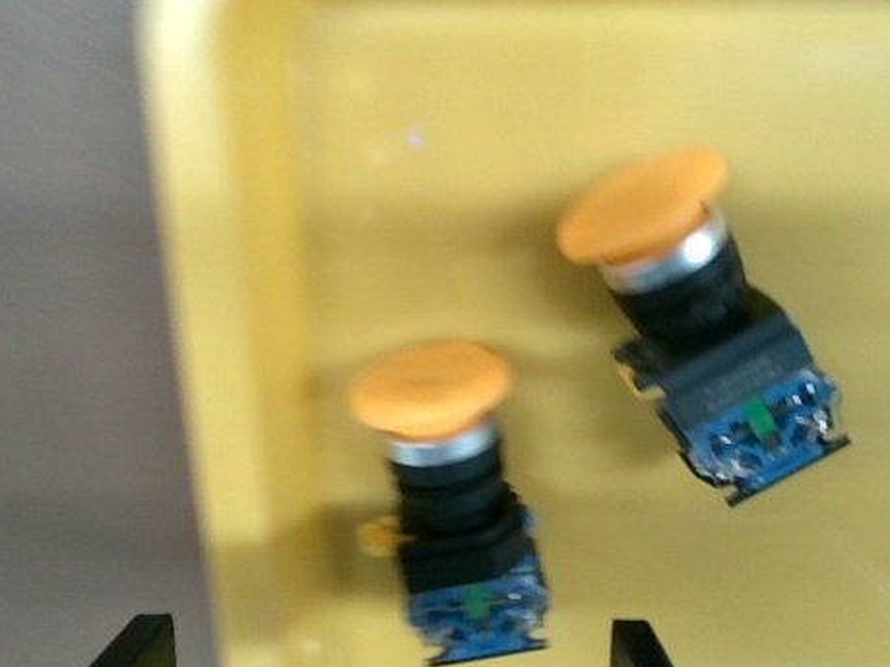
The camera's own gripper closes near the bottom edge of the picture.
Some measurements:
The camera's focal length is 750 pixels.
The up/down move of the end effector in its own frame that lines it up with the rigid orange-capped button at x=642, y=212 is 9.2 cm up.
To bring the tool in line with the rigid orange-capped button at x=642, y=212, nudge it right.
